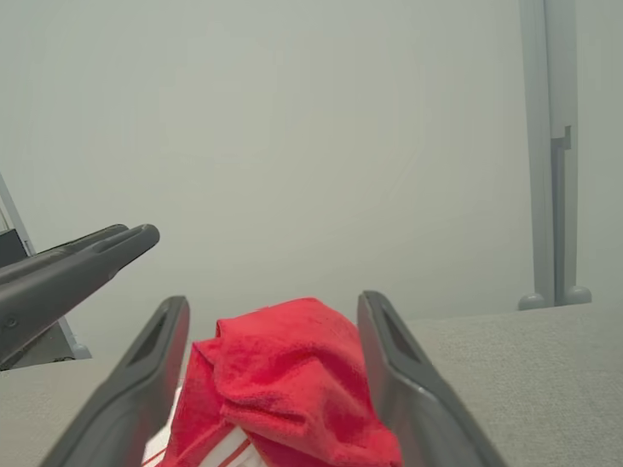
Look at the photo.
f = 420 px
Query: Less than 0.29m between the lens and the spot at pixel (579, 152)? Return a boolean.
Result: false
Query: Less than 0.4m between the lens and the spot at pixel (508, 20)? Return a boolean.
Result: false
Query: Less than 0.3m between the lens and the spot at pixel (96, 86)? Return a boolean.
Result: false
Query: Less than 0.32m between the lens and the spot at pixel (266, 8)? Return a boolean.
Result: false
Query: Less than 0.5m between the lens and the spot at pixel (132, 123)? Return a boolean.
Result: false
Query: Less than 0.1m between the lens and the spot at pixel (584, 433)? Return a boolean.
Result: false
